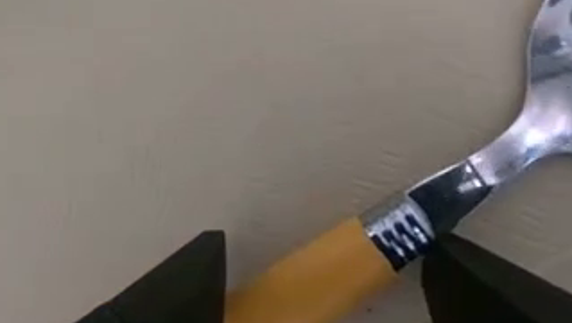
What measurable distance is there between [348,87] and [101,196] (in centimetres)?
5.3

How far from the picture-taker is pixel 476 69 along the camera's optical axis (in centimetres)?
10.5

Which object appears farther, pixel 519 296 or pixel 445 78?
pixel 445 78

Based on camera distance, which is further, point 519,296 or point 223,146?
point 223,146

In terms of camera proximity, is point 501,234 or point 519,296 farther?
point 501,234

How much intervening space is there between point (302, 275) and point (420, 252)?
2.1 cm

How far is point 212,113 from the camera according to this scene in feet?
0.361

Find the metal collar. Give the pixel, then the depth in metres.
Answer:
(400, 235), 0.101 metres

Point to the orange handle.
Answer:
[311,284]

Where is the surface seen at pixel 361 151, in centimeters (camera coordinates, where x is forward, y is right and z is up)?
(10.9, 1.4, 0.2)

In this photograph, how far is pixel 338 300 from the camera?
4.00 inches

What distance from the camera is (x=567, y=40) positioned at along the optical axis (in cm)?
10.2

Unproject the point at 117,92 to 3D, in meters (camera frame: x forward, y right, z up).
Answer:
(0.111, -0.033, 0.013)

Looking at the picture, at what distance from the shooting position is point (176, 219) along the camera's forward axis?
112mm

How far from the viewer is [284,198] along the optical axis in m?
0.110

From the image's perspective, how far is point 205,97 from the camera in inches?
4.32

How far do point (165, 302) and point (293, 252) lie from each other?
0.040 m

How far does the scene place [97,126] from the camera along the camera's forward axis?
0.366 feet

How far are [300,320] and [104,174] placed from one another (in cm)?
4.7
